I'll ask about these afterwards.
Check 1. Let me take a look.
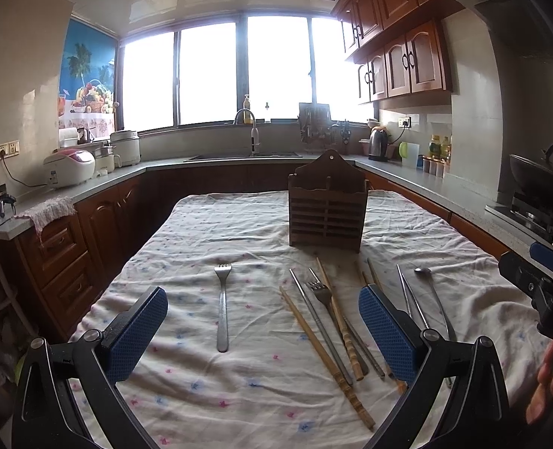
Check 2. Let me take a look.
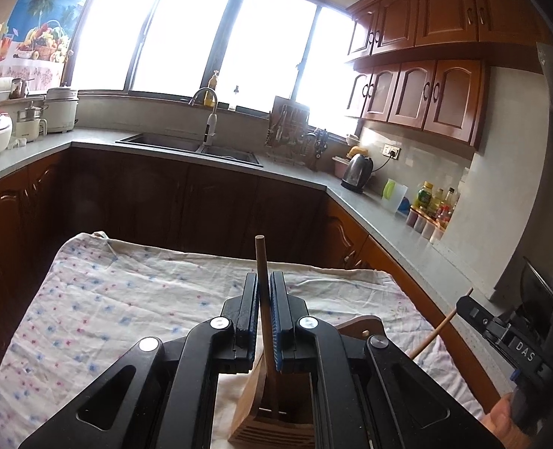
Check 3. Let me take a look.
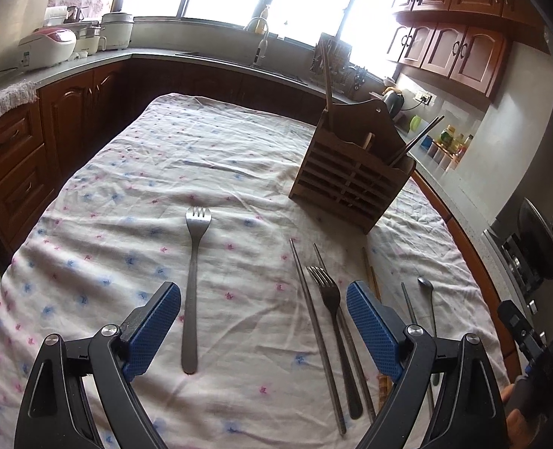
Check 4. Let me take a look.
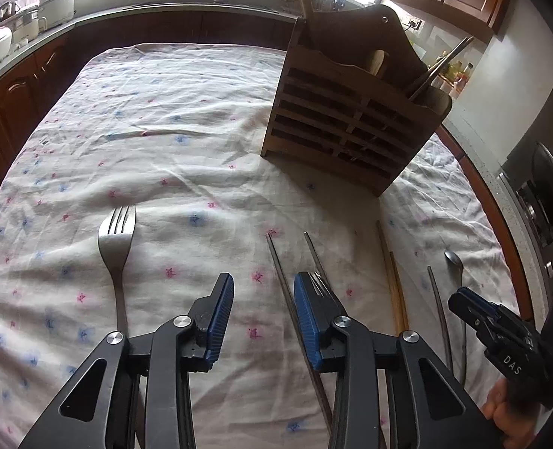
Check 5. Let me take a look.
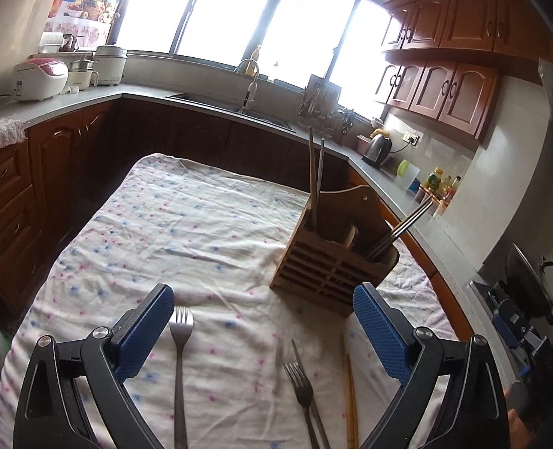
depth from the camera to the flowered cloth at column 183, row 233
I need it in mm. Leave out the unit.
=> 364
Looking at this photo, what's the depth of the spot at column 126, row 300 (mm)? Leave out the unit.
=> 226
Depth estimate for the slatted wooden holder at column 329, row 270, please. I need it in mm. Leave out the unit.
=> 310
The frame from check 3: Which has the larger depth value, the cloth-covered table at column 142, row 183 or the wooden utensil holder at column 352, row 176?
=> wooden utensil holder
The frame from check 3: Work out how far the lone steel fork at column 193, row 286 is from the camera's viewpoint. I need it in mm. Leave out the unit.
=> 193
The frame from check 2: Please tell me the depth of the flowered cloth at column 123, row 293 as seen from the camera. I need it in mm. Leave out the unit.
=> 300
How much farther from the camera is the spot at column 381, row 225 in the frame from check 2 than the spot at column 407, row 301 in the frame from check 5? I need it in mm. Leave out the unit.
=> 422
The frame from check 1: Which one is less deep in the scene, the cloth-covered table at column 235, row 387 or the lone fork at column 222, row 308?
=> cloth-covered table
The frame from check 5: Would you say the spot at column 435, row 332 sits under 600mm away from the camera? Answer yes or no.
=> yes
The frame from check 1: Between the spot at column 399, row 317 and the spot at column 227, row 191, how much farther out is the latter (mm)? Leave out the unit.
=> 1388
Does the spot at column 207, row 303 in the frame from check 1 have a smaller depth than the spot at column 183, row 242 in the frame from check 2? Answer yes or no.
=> yes
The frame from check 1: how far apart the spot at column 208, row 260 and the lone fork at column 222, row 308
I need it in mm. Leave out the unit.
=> 130
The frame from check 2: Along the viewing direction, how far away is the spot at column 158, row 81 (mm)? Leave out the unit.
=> 1373
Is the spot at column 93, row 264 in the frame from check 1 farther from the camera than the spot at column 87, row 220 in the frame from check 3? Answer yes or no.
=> yes
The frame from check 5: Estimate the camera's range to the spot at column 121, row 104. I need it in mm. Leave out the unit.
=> 990
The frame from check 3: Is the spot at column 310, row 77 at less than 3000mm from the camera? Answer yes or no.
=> yes
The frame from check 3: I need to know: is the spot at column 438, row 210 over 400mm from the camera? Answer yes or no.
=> yes
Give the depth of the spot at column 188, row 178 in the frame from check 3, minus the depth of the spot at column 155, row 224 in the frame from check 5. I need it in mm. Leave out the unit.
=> -56
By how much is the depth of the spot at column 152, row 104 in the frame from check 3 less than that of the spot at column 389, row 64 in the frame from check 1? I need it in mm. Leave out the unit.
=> 719
